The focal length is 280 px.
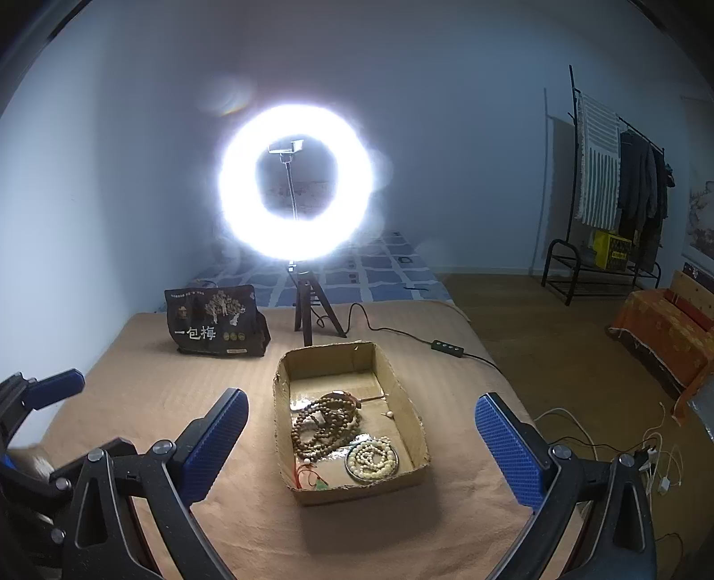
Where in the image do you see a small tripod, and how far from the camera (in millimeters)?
(305, 308), 531 millimeters

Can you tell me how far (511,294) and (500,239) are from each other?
1.496 ft

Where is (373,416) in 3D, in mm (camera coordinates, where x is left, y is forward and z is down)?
(-22, 402, 164)

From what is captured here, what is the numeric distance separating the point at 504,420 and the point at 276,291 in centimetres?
85.3

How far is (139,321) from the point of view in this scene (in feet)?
2.110

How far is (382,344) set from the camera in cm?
58.7

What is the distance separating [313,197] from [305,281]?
0.776 metres

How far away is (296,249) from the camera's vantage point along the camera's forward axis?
0.485m

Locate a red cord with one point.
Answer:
(319, 484)

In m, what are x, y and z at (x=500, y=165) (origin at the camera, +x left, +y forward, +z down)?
(-0.980, 1.530, -1.007)

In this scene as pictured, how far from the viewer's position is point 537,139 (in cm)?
141.2

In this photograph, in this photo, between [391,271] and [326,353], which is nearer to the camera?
[326,353]

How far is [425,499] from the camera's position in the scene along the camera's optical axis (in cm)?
27.7

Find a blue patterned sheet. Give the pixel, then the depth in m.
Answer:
[384, 277], 0.974 m

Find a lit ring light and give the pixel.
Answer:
(295, 183)

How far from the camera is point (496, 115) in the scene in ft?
4.439

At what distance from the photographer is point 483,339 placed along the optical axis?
1.185 meters

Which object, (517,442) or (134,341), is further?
(134,341)

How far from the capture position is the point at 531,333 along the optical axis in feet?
3.921

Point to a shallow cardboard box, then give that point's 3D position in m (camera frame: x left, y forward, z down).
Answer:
[408,420], at (-0.067, 0.348, 0.148)

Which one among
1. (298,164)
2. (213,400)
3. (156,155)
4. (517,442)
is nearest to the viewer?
(517,442)

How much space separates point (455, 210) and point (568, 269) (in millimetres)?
1234

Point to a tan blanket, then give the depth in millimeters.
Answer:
(188, 402), 414 millimeters
